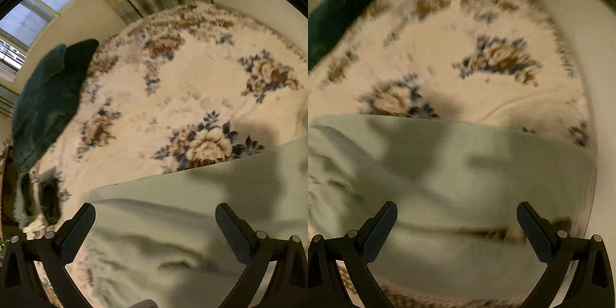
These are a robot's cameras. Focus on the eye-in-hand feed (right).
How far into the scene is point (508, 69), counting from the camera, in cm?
14.9
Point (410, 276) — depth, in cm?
11.9
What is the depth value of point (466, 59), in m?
0.147
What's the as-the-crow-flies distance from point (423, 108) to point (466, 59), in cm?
9.1
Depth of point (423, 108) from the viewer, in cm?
19.5
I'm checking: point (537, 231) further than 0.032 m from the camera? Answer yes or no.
yes
